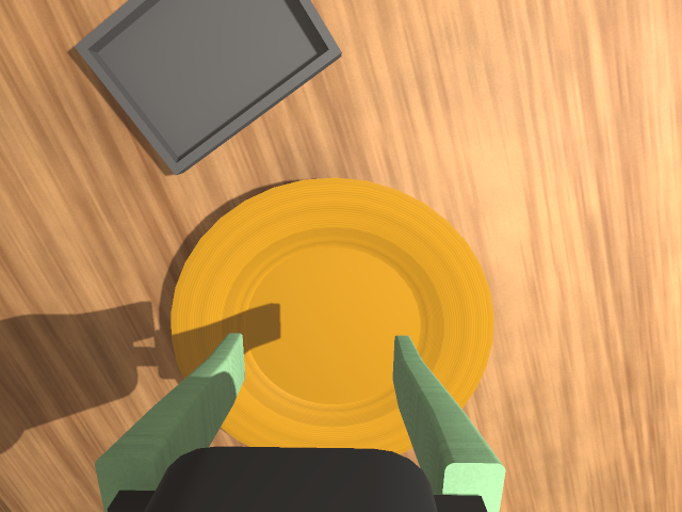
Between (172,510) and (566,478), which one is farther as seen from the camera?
(566,478)

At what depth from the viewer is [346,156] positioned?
8.50 inches

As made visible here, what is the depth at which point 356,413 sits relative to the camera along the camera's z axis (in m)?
0.258

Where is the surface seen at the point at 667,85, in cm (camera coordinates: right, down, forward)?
(17.2, -9.0, 20.7)

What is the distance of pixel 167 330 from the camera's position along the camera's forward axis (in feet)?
0.807

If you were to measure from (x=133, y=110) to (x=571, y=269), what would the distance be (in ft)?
0.851

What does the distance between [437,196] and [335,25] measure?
0.104 m

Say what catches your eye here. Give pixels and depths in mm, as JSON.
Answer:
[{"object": "tray", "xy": [205, 66], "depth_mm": 199}, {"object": "plate", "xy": [333, 310], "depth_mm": 239}]

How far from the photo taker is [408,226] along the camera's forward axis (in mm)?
215

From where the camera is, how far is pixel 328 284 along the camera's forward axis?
0.768ft

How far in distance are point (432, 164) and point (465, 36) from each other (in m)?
0.064

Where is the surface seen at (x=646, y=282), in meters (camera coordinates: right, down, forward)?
(0.187, 0.016, 0.241)

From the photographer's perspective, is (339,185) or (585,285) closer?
(339,185)

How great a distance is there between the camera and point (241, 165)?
0.217 meters

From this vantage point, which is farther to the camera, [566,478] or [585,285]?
[566,478]

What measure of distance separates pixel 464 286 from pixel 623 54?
144mm

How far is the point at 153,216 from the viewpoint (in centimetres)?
22.4

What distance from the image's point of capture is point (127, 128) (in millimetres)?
210
